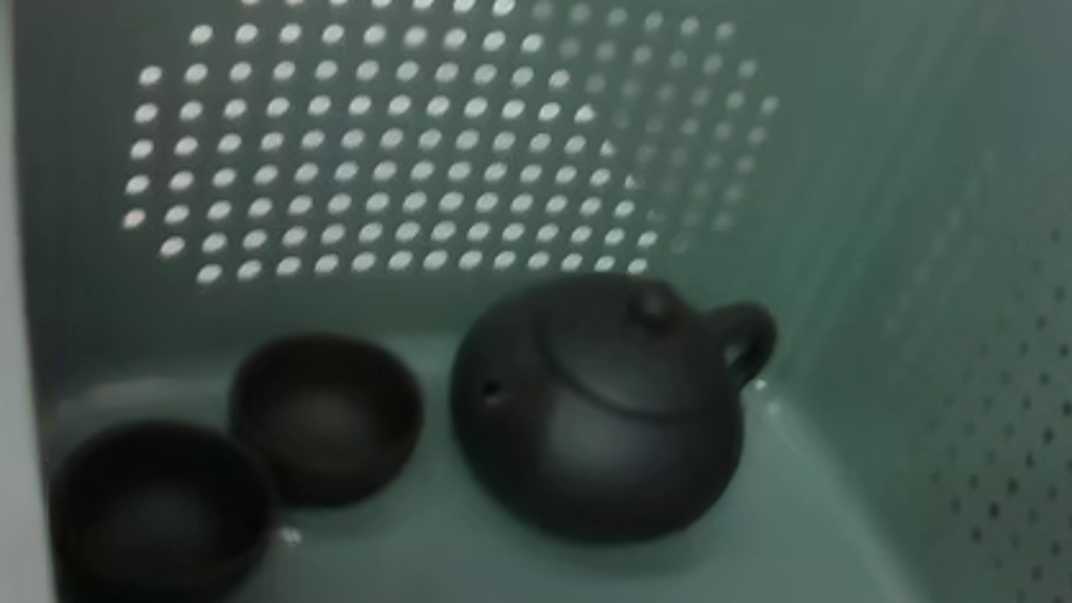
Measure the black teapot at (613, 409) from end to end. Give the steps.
Actual size ≈ 7.8 cm
Endpoints: (455, 369), (741, 442)
Apparent size = √((741 - 455)² + (442 - 369)²) = 295 px
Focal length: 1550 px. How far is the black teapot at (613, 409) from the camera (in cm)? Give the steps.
Depth = focal length × actual size / apparent size = 1550 × 7.8 / 295 = 41.0 cm
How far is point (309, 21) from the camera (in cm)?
36.6
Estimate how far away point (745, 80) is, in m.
0.42
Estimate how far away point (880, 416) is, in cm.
45.3
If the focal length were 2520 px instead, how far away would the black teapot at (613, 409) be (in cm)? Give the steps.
Depth = focal length × actual size / apparent size = 2520 × 7.8 / 295 = 66.6 cm
